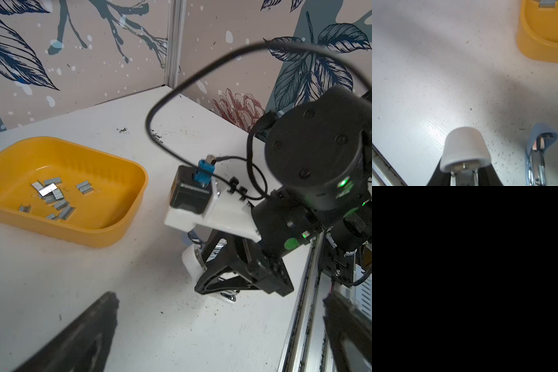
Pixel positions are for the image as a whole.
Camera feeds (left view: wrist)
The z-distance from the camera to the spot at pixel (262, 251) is 0.195 m.
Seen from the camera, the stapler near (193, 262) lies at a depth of 0.251 m.
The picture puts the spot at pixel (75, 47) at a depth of 0.601 m.
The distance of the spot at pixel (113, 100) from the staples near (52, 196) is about 0.440 m.
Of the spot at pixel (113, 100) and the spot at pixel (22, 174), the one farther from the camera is the spot at pixel (113, 100).
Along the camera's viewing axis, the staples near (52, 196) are 0.437 m out.
